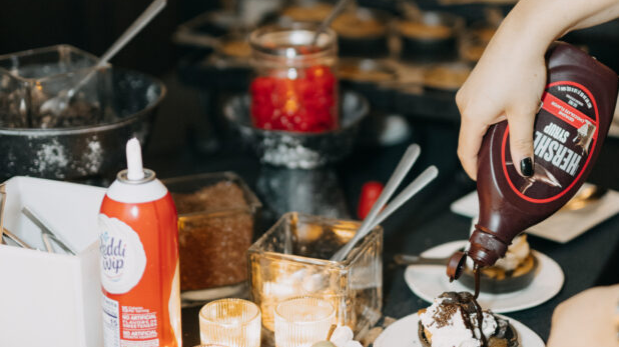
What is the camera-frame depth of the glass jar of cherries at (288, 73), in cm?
156.5
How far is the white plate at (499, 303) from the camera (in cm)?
132.4
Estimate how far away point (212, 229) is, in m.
1.284
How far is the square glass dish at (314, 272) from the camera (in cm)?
118.9
